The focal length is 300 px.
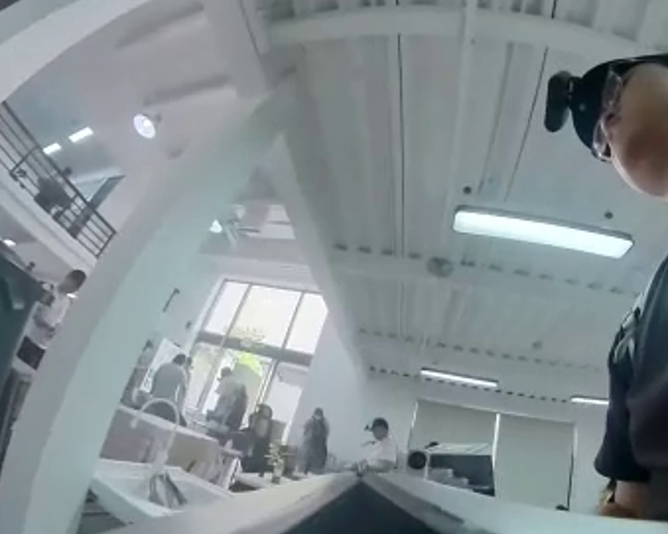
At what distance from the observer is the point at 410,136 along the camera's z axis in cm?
152.9

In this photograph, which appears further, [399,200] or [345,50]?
[399,200]

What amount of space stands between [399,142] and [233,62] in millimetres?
920

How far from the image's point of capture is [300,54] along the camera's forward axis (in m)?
1.330

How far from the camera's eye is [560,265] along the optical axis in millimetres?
1832

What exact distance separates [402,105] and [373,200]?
2.133ft

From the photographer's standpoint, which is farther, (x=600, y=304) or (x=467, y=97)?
(x=600, y=304)

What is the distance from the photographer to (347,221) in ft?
7.049

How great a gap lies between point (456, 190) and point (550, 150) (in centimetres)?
57.0

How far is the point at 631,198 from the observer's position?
4.149ft

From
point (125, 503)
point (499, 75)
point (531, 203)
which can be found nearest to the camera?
point (125, 503)

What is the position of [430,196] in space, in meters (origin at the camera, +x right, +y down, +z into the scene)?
(0.583, -0.447, 1.776)

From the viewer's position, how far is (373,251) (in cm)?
232.6

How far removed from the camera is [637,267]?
5.120 ft

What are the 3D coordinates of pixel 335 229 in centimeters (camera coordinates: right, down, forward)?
(1.3, -28.2, 225.0)

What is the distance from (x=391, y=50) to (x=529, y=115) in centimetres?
70.9

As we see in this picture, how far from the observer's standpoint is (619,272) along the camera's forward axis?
5.455ft

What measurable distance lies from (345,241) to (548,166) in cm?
146.3

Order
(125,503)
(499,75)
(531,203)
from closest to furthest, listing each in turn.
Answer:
(125,503)
(499,75)
(531,203)

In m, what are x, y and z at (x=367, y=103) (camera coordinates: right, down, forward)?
(0.156, -0.835, 1.453)

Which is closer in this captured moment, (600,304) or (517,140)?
(517,140)

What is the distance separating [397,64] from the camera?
4.128 feet

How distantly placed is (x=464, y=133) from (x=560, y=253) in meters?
1.125
